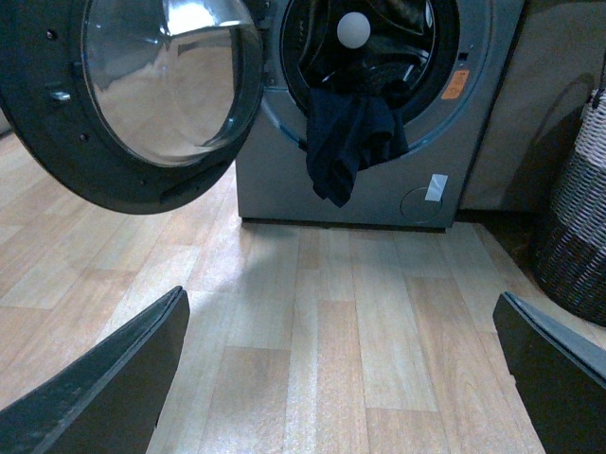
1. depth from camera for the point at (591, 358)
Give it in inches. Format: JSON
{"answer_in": 2.9}
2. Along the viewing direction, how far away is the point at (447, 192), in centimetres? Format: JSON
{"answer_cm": 103.8}
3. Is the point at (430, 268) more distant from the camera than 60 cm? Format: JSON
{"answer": true}
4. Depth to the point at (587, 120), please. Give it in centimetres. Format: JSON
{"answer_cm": 83.9}
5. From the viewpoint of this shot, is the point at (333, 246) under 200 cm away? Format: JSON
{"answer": true}
